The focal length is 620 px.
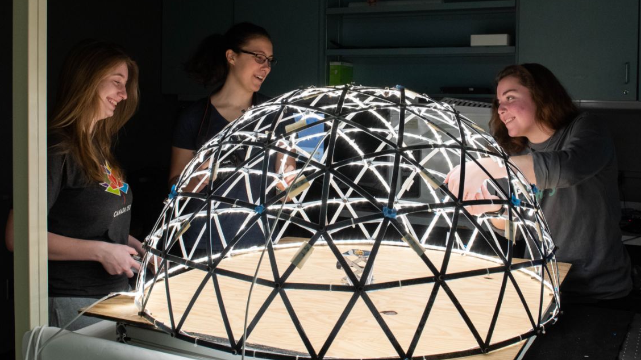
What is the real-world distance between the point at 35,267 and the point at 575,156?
1437mm

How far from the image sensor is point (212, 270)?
928 millimetres

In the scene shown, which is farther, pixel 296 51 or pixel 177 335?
pixel 296 51

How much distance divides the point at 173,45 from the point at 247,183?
3.58m

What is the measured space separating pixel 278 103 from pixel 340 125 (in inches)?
52.4

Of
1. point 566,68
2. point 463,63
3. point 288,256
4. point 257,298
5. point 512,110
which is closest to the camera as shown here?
point 257,298

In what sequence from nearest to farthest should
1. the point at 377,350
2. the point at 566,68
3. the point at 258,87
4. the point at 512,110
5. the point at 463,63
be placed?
the point at 377,350, the point at 512,110, the point at 258,87, the point at 566,68, the point at 463,63

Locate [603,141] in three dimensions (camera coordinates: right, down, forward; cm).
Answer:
(86, -12, 188)

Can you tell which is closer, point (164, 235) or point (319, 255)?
point (164, 235)

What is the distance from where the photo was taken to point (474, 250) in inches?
133

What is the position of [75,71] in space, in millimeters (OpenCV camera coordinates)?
(-693, -306, 1747)

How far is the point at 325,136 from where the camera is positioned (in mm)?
1199

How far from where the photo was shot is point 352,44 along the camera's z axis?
4.62 metres

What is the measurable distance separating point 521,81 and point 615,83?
5.86 ft

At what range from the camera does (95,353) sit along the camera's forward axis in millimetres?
1018

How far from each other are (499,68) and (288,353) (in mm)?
3673

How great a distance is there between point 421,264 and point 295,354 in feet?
2.26

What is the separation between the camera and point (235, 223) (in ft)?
7.18

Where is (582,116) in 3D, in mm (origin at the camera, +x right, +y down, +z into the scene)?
(841, -205, 1984)

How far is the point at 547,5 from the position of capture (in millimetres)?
3668

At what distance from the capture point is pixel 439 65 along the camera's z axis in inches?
173

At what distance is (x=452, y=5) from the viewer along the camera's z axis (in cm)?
397
